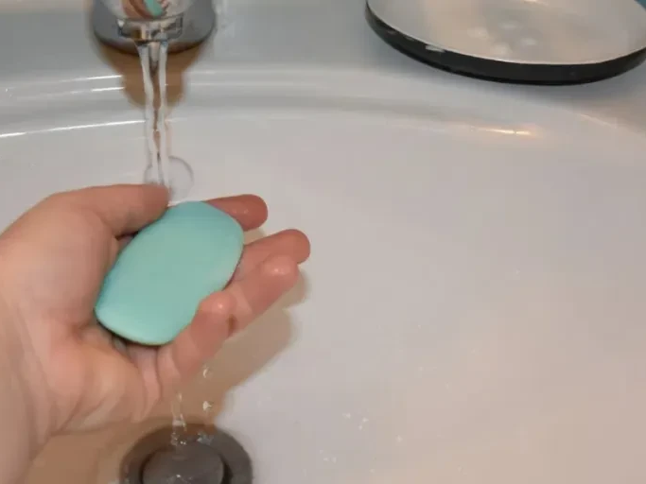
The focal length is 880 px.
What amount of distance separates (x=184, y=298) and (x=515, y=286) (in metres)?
0.19

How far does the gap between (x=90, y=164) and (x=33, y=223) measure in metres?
0.09

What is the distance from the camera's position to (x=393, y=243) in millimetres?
517

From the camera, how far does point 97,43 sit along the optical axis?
0.52 m

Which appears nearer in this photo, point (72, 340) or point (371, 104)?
point (72, 340)

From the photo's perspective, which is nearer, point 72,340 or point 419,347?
point 72,340

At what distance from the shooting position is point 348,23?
22.0 inches

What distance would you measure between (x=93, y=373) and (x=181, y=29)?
185mm

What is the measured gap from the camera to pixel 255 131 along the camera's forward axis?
0.50 meters

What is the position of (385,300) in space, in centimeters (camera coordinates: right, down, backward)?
(4, 3, -52)

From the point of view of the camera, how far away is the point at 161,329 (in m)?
0.41

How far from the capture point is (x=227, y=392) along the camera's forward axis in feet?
1.79

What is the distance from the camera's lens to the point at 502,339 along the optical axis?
502mm

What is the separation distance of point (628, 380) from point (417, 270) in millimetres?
127

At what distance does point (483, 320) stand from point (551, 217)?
0.23ft

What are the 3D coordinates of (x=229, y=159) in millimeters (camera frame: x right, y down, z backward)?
(-55, -48, -513)

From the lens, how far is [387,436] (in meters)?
0.51

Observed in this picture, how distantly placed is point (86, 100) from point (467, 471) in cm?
30

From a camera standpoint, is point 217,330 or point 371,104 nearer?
point 217,330

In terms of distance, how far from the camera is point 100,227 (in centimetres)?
43

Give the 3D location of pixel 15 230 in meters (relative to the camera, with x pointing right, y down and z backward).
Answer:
(-0.15, -0.01, -0.41)
